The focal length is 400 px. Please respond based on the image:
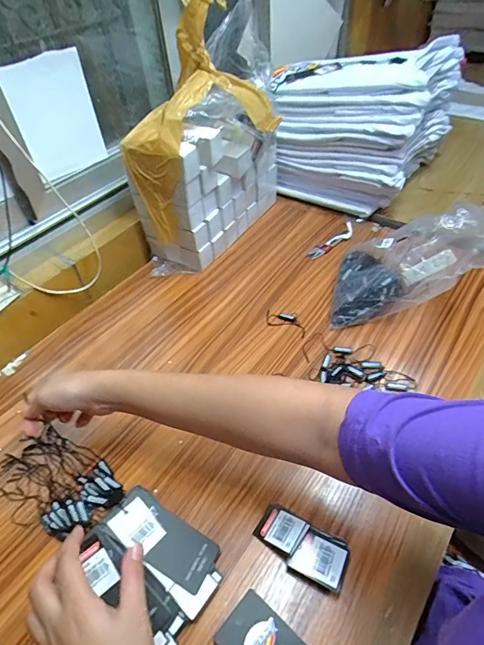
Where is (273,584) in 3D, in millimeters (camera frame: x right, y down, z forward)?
(31, 257, 392)

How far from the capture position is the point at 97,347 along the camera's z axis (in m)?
0.628

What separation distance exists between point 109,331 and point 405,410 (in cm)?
49.5

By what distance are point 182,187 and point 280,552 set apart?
20.00 inches

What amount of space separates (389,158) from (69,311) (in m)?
0.625

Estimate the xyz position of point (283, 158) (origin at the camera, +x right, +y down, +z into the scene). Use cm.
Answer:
(8.7, -34.0, 83.1)

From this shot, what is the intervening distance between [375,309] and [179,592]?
44.4 centimetres

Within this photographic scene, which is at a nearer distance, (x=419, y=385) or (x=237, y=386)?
(x=237, y=386)

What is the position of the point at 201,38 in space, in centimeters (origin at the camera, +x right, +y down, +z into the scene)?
(-6.0, -42.2, 59.4)

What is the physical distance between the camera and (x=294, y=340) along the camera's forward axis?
61.1 centimetres

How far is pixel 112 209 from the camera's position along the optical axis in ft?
2.506

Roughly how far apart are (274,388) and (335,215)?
22.81 inches

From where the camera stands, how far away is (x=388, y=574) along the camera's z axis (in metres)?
0.394

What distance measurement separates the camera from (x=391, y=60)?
0.753 meters

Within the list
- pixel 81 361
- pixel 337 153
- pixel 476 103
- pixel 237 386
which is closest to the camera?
pixel 237 386

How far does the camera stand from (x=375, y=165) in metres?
0.735

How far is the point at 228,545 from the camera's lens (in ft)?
1.376

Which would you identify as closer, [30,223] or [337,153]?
[30,223]

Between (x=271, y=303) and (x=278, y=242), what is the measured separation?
0.184m

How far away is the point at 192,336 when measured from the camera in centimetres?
61.9

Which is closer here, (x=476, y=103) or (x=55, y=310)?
(x=55, y=310)

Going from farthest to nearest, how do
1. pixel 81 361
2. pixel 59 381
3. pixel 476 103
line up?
pixel 476 103 > pixel 81 361 > pixel 59 381

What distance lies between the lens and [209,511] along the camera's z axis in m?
0.446
